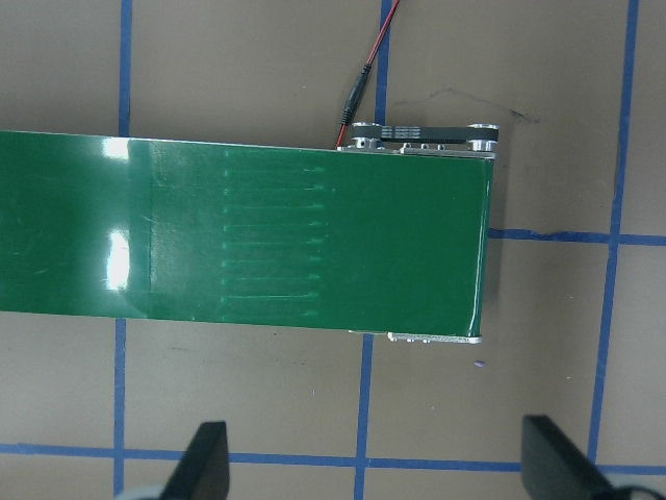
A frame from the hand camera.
Tell me the distance from the camera to the belt located at <312, 240>. Use inches. A rough figure will do.
16 in
In this picture, how far from the camera is the spot at pixel <427, 202>? Use inches. A rough figure will do.
16 in
How much more remote from the camera is the spot at pixel <102, 360> than the spot at pixel <122, 275>? Use inches. A rough figure will do.
3 in
Estimate depth: the spot at pixel <118, 132>. Use inches. A rough figure will do.
18 in
